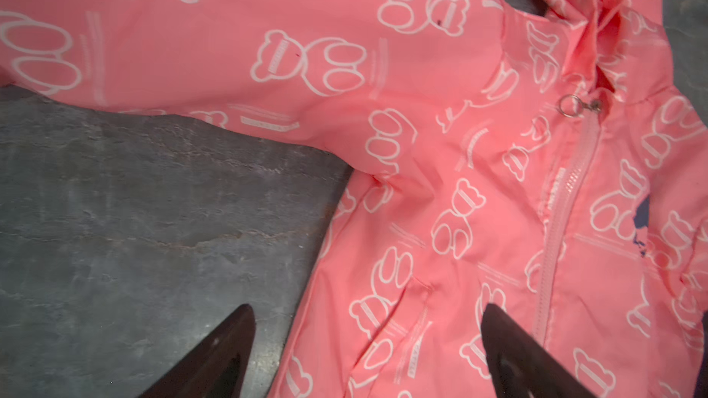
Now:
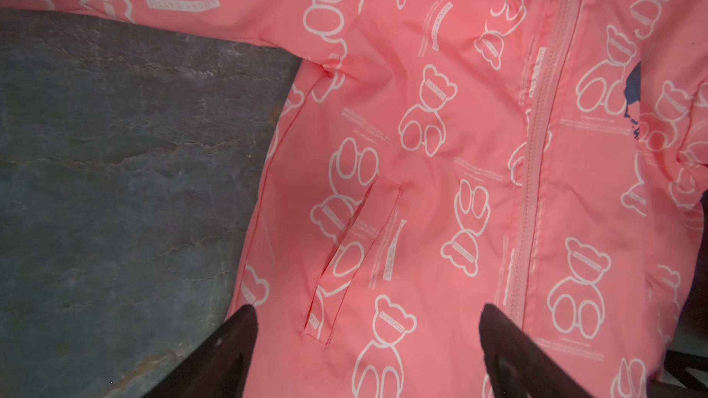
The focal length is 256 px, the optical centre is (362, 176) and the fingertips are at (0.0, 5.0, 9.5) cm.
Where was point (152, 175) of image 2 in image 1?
[218, 259]
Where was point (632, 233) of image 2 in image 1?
[636, 352]
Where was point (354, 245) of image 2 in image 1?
[385, 342]
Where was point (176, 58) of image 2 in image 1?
[252, 156]
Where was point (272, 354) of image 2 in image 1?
out of view
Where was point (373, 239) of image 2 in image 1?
[402, 337]
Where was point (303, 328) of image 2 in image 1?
out of view
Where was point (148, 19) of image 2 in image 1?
[238, 129]
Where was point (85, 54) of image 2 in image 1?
[179, 149]
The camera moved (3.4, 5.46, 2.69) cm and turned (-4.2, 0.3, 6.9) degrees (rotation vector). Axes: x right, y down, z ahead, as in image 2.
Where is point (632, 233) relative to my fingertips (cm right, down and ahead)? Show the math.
Same point in image 1: (636, 352)
Lens distortion: small, but non-square pixels can throw off triangulation
Depth ~ 21.6 cm
Right of the camera ~ 22.9 cm
Down from the camera ~ 4.6 cm
Offset = (right, down, depth) - fingertips = (22.9, 4.6, 21.6) - (0.0, 5.0, 9.5) = (22.9, -0.4, 12.1) cm
Would the fingertips close on that exact spot? no
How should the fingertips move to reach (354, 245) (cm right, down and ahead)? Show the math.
Same point in image 1: (385, 342)
Lens distortion: small, but non-square pixels can throw off triangulation
Depth ~ 17.0 cm
Right of the camera ~ -0.6 cm
Down from the camera ~ 4.3 cm
Offset = (right, down, depth) - fingertips = (-0.6, 4.3, 17.0) - (0.0, 5.0, 9.5) = (-0.6, -0.7, 7.5) cm
Would the fingertips close on that exact spot? no
